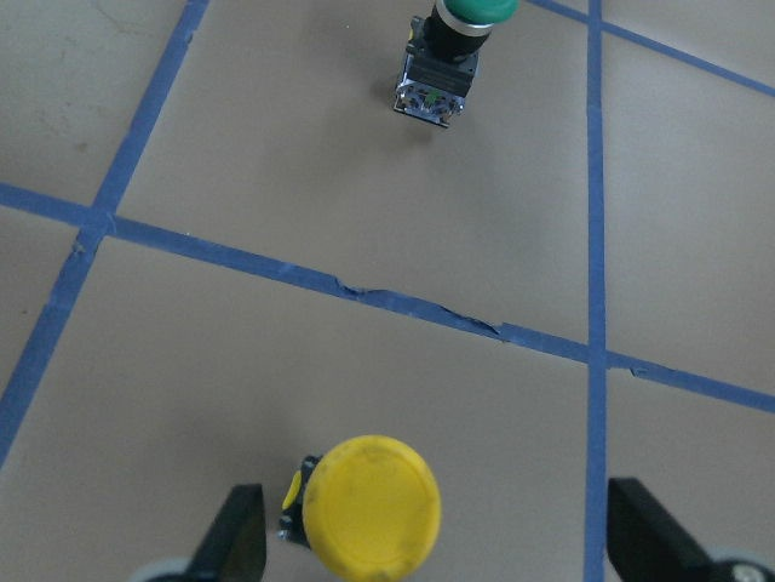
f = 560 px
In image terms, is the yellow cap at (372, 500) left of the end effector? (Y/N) Y
